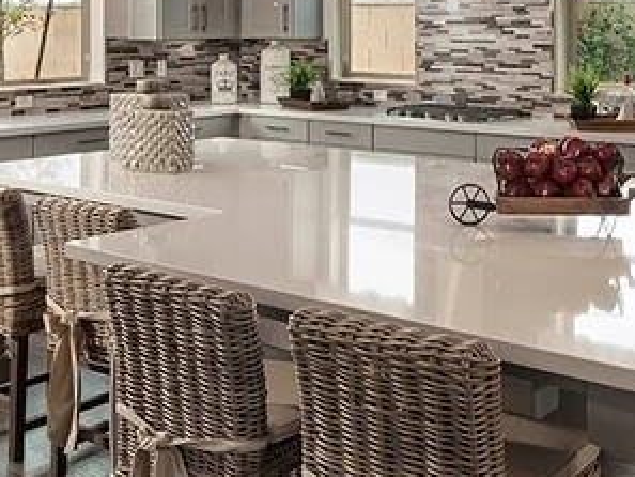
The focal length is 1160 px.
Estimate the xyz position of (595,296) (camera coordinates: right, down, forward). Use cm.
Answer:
(54, 11, 223)

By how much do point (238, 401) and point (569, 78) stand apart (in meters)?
4.52

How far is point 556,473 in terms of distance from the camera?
6.89 feet

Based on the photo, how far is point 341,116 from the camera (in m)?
6.56

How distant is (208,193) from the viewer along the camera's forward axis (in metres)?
3.56

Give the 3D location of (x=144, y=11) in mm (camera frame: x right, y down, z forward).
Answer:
(-1024, -1351, 7007)

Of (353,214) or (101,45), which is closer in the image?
(353,214)

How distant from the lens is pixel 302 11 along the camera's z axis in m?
7.31

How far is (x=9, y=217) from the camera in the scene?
358cm

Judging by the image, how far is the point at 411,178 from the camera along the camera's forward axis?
152 inches

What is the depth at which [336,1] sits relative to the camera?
7.43 metres

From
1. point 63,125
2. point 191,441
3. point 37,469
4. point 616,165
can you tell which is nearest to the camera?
point 191,441

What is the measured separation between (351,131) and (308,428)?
4.52 m

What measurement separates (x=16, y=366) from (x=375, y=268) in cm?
169

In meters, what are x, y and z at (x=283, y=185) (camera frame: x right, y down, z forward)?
(-0.11, -0.17, 3.71)

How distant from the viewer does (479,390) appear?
1819 millimetres

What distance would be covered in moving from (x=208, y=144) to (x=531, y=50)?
95.2 inches

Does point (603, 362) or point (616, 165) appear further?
point (616, 165)

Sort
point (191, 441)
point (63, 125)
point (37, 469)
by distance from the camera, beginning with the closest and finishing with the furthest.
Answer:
point (191, 441) < point (37, 469) < point (63, 125)

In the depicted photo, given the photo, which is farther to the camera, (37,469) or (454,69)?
(454,69)

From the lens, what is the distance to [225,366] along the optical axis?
7.36 ft

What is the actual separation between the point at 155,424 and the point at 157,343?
18cm

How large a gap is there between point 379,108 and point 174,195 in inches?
145
